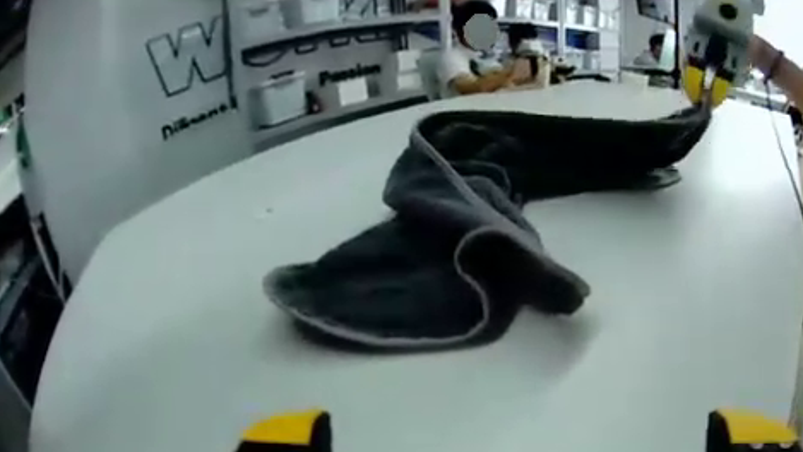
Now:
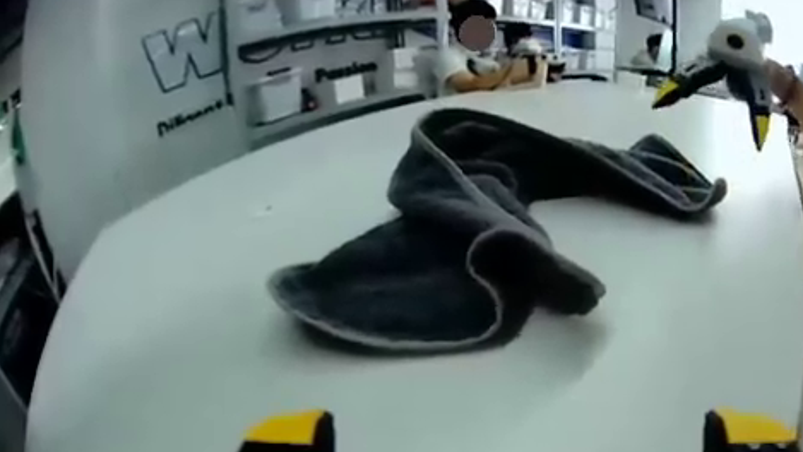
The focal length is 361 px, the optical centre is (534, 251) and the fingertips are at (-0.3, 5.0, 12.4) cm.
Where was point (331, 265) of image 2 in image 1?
[327, 265]
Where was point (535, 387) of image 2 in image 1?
[524, 386]
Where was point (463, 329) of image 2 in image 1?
[451, 327]
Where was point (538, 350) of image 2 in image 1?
[526, 347]
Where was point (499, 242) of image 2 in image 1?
[486, 241]
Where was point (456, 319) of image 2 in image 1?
[445, 316]
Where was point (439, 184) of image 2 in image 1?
[433, 184]
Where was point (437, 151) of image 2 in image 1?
[433, 152]
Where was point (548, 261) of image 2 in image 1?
[534, 260]
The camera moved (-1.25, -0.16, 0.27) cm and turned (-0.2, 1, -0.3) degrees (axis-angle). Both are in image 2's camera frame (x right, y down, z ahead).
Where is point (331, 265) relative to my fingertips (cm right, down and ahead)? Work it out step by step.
In image 1: (327, 265)
Lens distortion: too large to triangulate
Depth by eye ≈ 25.6 cm
Right of the camera ≈ -16.2 cm
Down from the camera ≈ 1.1 cm
From the fingertips = (right, down, depth) - fingertips = (-16.2, 1.1, 25.6) - (-0.3, 5.0, 12.4) = (-15.9, -3.9, 13.2) cm
Is that point where the fingertips would close? no
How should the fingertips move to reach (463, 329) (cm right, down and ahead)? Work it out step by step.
In image 1: (451, 327)
Lens distortion: small
Corrected for the turn = (451, 327) rotated by (0.2, -1, 0.3) degrees = (444, 326)
Disparity in x = 444 - 463 = -19 px
Pixels from centre = 444 - 534 = -90 px
Depth = (focal length × move right - pixels from centre × move ahead) / disparity = (361 × (-1.25) - (-90) × 0.27) / (-19) = (-451.25 - (-24.3)) / (-19) = -426.95 / (-19) = 22.5 cm
Right of the camera ≈ -4.6 cm
Down from the camera ≈ 5.0 cm
From the fingertips = (right, down, depth) - fingertips = (-4.6, 5.0, 22.5) - (-0.3, 5.0, 12.4) = (-4.3, 0.0, 10.1) cm
Is that point where the fingertips would close? no
